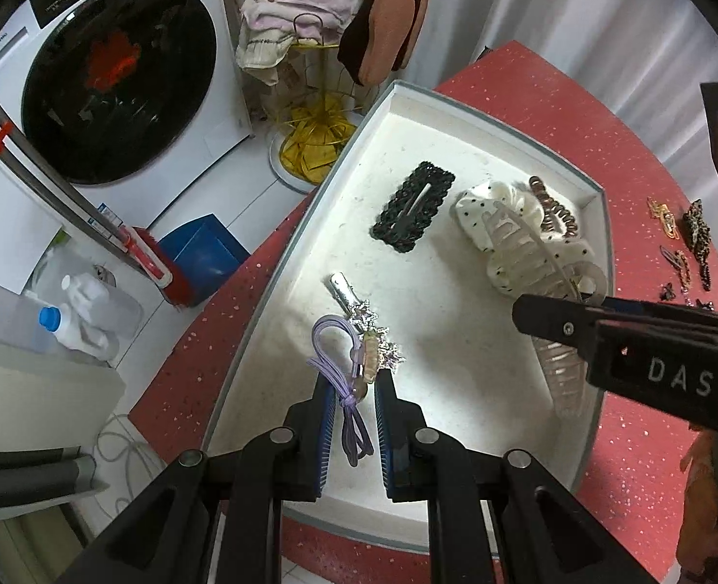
**Question:** So how far is the white tray at (x=454, y=317) from the white dotted scrunchie at (x=478, y=212) (centimeters)? Format: JSON
**Answer:** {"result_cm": 7.0}

**Question:** Tell me the distance from the camera to the silver clip at (x=352, y=304). Give it in centimeters. Format: JSON
**Answer:** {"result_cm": 16.9}

**Question:** Depth order question: does the white tray at (x=454, y=317) come after the spot at (x=231, y=435) going away from the camera? Format: JSON
**Answer:** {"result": true}

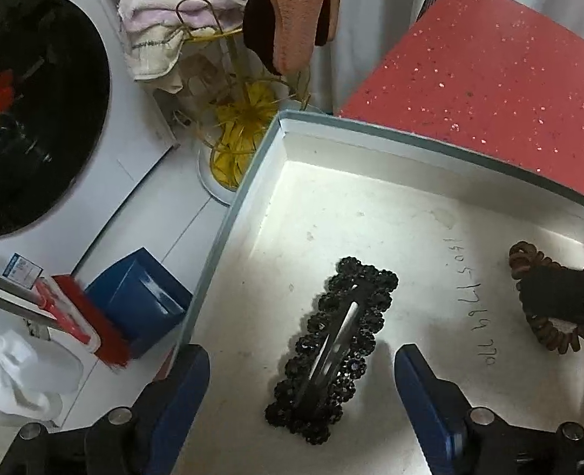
**Question:** So how far is the spot at (x=466, y=18) from the black beaded hair clip at (x=333, y=348) (centimeters)? Format: JSON
**Answer:** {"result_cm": 35.4}

**Question:** Tell me the distance from the camera to the spot at (x=310, y=420). Give it in centimeters. Format: JSON
**Answer:** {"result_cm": 11.9}

**Question:** Depth order question: does the plastic jug at (x=23, y=375) come after the blue dustpan at (x=136, y=296) going away from the camera? Format: JSON
**Answer:** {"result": false}

